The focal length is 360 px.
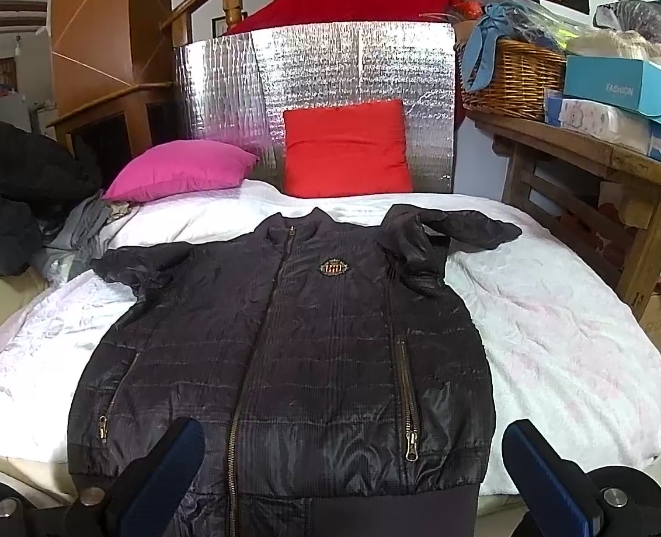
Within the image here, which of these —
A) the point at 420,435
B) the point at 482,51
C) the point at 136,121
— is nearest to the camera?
the point at 420,435

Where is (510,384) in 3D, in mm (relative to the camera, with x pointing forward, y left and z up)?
(353, -202, -126)

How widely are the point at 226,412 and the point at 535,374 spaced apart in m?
0.348

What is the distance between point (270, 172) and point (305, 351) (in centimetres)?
102.0

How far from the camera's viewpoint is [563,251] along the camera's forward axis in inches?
25.40

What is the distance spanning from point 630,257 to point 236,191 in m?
0.974

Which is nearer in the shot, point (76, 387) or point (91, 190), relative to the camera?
point (76, 387)

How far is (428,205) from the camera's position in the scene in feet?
3.044

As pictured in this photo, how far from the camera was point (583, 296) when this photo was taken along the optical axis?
494 mm

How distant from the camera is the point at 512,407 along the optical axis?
1.081 feet

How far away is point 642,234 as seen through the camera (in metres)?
0.539

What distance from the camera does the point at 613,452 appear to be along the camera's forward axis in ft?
0.894

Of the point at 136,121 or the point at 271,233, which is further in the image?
the point at 136,121

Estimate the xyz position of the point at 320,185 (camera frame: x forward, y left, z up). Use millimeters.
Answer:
(1069, 32, 250)

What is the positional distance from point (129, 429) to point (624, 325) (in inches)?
27.53

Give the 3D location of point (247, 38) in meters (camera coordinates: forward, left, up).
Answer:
(1.054, 0.295, 0.817)

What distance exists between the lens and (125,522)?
56 mm

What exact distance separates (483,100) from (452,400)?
2.791 ft

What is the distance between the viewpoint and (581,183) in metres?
0.972

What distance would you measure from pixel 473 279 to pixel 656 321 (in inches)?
27.62

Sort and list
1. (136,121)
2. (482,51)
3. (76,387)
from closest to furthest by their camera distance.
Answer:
(76,387)
(482,51)
(136,121)

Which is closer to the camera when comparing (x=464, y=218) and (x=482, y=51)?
(x=464, y=218)

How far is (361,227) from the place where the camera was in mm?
731
